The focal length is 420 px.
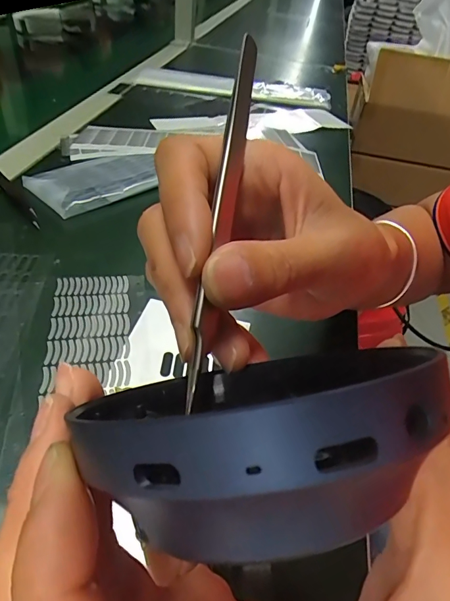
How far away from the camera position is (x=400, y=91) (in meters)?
1.179

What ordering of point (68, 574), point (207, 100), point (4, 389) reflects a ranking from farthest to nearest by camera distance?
point (207, 100) > point (4, 389) > point (68, 574)

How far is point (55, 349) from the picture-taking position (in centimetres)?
27.6

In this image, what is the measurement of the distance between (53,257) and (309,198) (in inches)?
9.55

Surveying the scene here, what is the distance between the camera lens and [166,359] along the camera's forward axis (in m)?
0.283

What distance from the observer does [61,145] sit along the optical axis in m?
0.491

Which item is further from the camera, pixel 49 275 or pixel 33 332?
pixel 49 275

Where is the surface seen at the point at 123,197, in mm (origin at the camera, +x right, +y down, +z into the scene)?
(-102, -103, 421)

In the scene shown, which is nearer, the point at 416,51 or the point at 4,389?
the point at 4,389

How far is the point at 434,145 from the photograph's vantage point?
1.205 m

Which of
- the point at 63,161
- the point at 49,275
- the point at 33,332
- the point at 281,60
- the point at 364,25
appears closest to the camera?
the point at 33,332

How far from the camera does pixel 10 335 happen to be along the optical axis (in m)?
0.280

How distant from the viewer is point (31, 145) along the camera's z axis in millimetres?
491

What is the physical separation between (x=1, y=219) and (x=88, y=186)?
85 mm

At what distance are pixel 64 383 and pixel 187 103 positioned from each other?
631 mm

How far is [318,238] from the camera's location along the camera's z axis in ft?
0.514

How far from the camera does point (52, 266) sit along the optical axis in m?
0.337

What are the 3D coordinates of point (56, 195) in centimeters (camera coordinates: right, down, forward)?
(-15.4, -9.6, 38.3)

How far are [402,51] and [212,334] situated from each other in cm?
135.7

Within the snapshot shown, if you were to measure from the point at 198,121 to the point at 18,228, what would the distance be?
342 mm

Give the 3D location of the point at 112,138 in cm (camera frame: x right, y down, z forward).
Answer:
(-13.8, -19.7, 51.2)

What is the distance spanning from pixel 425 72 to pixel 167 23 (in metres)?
1.076
